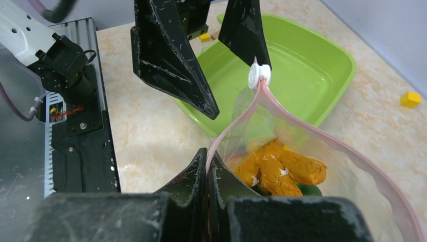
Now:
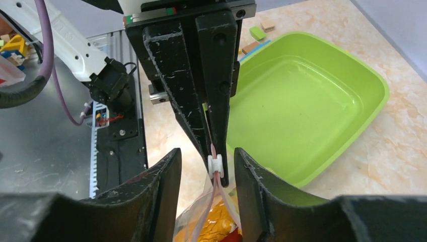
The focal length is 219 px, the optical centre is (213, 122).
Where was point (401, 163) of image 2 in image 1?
[372, 133]
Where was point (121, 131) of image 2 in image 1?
[82, 124]
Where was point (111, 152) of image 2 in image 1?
[70, 148]
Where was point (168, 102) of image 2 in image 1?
[135, 91]
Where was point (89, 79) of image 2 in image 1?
[36, 59]
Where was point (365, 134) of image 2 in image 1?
[338, 110]
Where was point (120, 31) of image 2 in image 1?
[76, 21]
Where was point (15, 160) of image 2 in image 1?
out of view
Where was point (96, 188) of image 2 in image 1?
[53, 191]
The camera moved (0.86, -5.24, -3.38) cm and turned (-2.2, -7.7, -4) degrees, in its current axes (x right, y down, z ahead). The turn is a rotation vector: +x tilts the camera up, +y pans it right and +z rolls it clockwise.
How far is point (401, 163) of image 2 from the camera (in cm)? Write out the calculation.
In image 1: (372, 133)
Lens distortion: small
Corrected for the turn = (372, 133) rotated by (2.2, 7.7, 4) degrees = (421, 139)
Parallax in y = 139 - 163 = -24 px
Pixels from centre = 139 - 122 = 17 px
Depth = (focal length * move down - pixels from centre * move ahead) / parallax = (219 * (-5.24) - 17 * (-3.38)) / (-24) = (-1147.56 - (-57.46)) / (-24) = -1090.1 / (-24) = 45.4 cm
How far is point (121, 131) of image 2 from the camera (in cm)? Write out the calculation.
In image 1: (82, 124)
Lens distortion: small
Corrected for the turn = (82, 124) rotated by (2.2, 7.7, 4) degrees = (120, 108)
Parallax in y = 108 - 131 = -23 px
Pixels from centre = 108 - 122 = -14 px
Depth = (focal length * move down - pixels from centre * move ahead) / parallax = (219 * (-5.24) - (-14) * (-3.38)) / (-23) = (-1147.56 - 47.32) / (-23) = -1194.88 / (-23) = 52.0 cm
